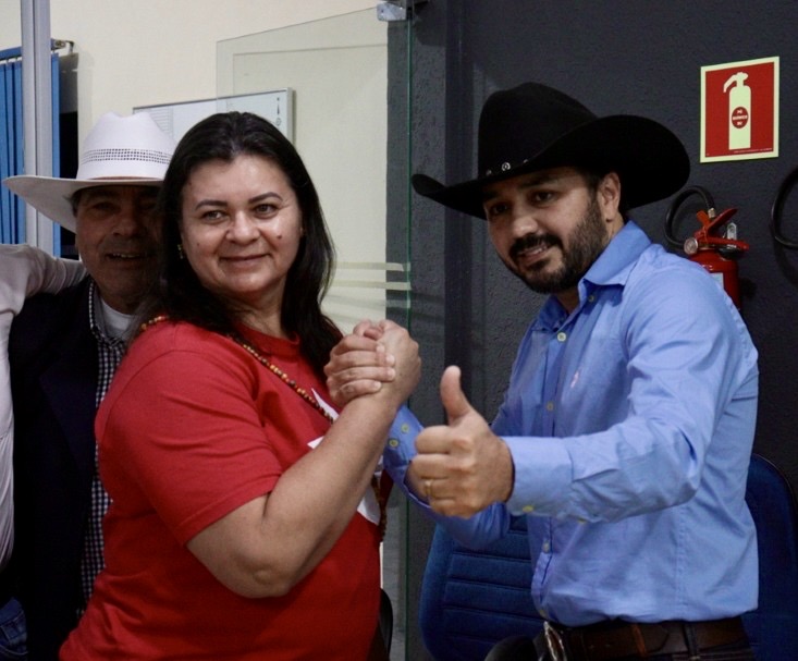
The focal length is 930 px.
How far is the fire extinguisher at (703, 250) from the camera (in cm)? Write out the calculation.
Opposite edges: (688, 187), (739, 308)
True span ≈ 33.4 cm
Span in pixels = sqrt((739 - 688)^2 + (308 - 187)^2) = 131 px
Depth = focal length * true span / span in pixels = 930 * 33.4 / 131 = 237.1 cm
